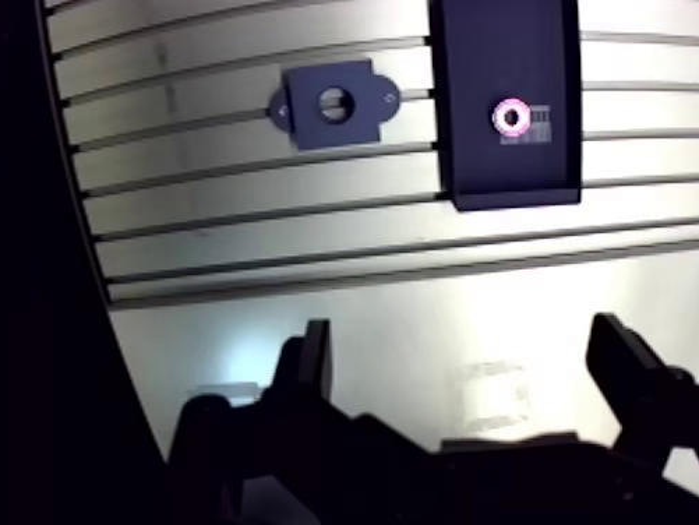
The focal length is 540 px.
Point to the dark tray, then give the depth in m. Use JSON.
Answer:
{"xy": [505, 179], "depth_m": 0.495}

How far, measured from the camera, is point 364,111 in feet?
1.497

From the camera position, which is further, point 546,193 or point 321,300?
point 321,300

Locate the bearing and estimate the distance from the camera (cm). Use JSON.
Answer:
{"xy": [512, 116], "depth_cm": 47.2}

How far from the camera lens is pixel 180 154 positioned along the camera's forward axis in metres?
0.499

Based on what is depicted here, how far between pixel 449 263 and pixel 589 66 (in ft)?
0.802

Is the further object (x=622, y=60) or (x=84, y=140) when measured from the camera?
(x=84, y=140)

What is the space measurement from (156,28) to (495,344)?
478 mm

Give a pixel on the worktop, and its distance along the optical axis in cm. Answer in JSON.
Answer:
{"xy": [336, 300], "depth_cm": 54.2}

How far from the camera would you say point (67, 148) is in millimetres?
496

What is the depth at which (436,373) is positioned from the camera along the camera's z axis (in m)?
0.576

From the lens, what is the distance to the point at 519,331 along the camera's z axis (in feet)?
1.819

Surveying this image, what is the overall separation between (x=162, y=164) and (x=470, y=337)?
36.5 centimetres

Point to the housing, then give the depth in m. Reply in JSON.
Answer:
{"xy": [302, 120], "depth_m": 0.460}

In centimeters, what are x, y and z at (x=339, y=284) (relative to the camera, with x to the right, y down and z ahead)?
(-1.0, 2.2, 53.9)

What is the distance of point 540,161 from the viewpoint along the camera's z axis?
48.6 centimetres

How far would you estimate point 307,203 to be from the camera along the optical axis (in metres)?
0.515

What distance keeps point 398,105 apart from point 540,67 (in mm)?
140

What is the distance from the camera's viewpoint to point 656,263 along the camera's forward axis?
0.518 m

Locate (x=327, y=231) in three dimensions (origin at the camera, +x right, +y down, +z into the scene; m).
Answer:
(-0.022, -0.031, 0.526)

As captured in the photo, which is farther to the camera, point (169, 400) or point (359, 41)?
point (169, 400)
